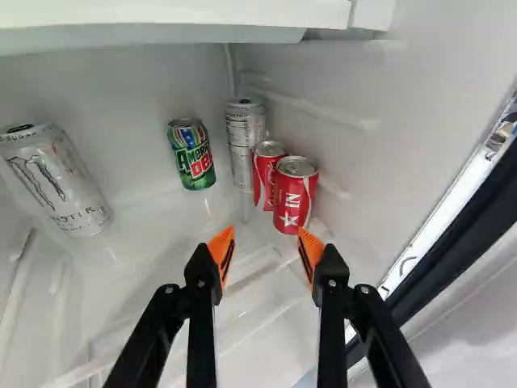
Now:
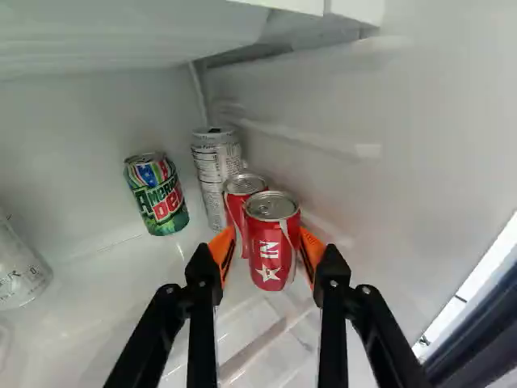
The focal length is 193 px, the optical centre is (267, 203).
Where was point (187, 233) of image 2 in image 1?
[214, 190]
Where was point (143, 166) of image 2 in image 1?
[185, 130]
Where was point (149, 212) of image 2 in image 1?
[187, 170]
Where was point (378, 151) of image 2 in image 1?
[377, 125]
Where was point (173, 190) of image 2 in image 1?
[206, 152]
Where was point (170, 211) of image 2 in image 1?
[203, 170]
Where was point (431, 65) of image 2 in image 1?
[418, 65]
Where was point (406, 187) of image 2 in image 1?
[393, 152]
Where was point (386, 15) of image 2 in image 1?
[393, 22]
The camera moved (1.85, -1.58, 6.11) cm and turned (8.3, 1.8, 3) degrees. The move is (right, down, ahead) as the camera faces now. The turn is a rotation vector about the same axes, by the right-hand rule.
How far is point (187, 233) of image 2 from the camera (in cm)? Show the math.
In image 1: (214, 190)
Lens distortion: small
Without the rotation = (214, 190) rotated by (-8.3, -1.8, -3) degrees = (207, 221)
Disparity in x = 207 - 187 = 20 px
Pixels from centre = 207 - 267 = -60 px
Depth = (focal length * move right - pixels from centre * move ahead) / disparity = (193 * 1.85 - (-60) * 6.11) / 20 = (357.05 - (-366.6)) / 20 = 723.65 / 20 = 36.2 cm
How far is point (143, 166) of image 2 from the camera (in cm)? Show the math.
In image 1: (185, 130)
Lens distortion: small
Without the rotation = (185, 130) rotated by (-8.3, -1.8, -3) degrees = (178, 164)
Disparity in x = 178 - 143 = 35 px
Pixels from centre = 178 - 267 = -89 px
Depth = (focal length * move right - pixels from centre * move ahead) / disparity = (193 * 1.85 - (-89) * 6.11) / 35 = (357.05 - (-543.79)) / 35 = 900.84 / 35 = 25.7 cm
